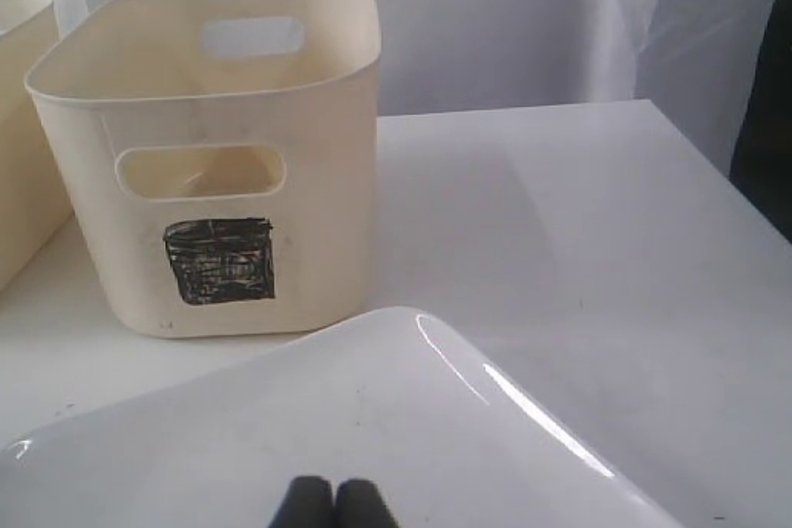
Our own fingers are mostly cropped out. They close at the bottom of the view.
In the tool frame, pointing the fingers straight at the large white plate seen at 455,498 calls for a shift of 5.6 cm to the right and 10.9 cm down.
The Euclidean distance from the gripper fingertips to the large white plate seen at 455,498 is 21.3 cm.
